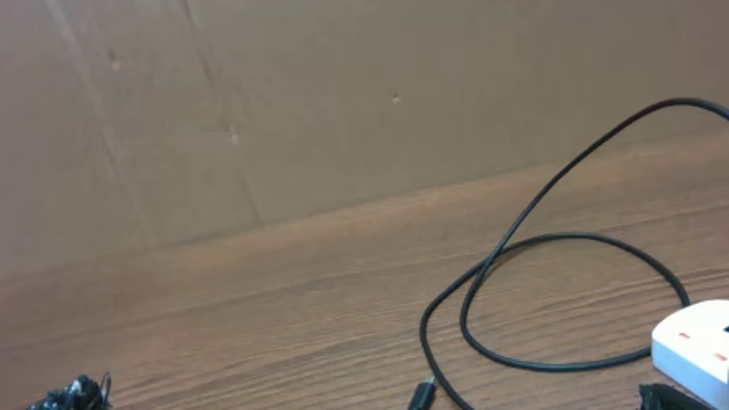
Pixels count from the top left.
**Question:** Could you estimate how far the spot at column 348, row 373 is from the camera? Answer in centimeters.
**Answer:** 38.0 centimeters

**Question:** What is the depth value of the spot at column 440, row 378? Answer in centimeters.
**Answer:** 34.4 centimeters

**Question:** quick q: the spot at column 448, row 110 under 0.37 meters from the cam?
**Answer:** nope

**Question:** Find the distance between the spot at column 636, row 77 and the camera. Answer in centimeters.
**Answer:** 58.8 centimeters

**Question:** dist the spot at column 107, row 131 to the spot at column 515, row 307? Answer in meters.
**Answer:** 0.505 meters

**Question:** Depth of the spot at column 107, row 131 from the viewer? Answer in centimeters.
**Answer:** 63.1 centimeters

